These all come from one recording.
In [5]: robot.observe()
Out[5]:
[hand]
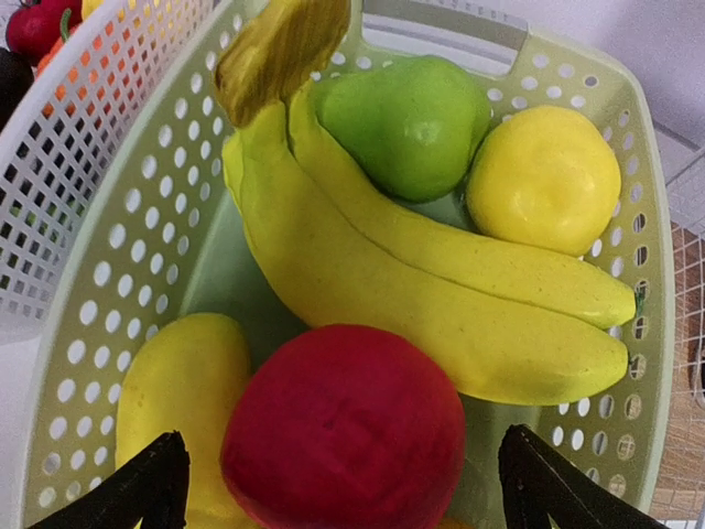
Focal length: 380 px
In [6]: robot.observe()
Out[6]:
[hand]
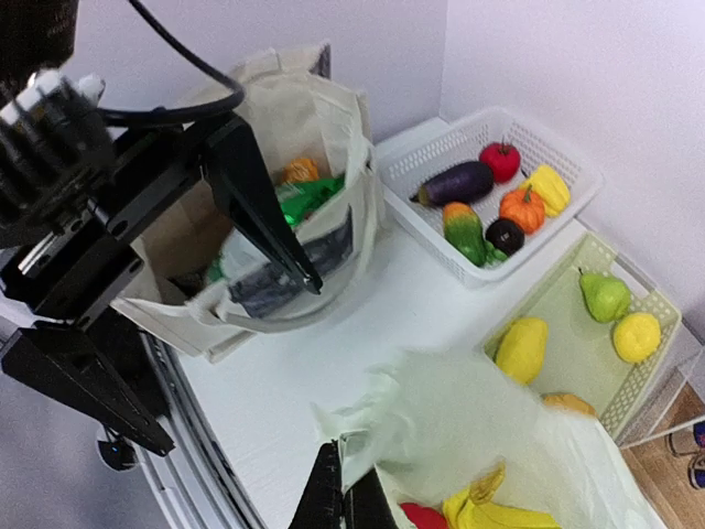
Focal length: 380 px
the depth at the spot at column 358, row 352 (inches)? 20.4 in.
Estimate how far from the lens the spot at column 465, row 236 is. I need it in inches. 21.6 in.
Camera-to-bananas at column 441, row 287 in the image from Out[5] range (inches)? 5.2 in.
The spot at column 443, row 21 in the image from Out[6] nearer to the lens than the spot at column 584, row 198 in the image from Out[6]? No.
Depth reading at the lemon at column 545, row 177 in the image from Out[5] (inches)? 5.3 in.
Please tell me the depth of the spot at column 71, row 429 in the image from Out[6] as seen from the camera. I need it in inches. 17.8 in.
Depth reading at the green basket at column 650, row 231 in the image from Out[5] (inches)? 4.6 in.
